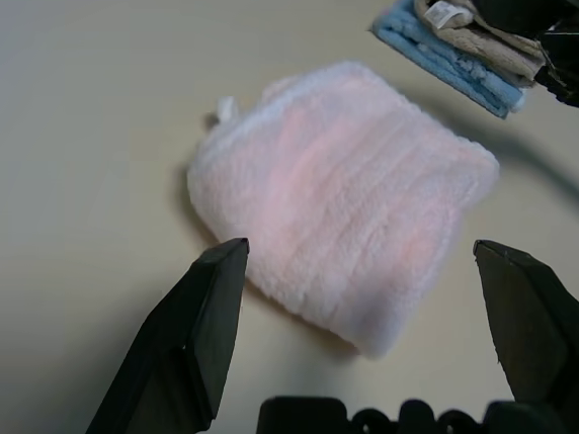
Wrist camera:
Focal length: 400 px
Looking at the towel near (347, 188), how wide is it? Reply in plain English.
Around 128mm across.
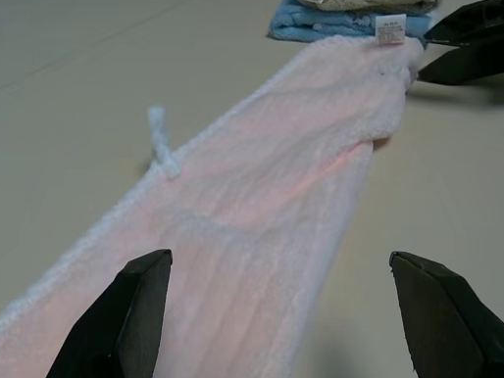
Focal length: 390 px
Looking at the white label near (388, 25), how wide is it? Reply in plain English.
Around 26mm across.
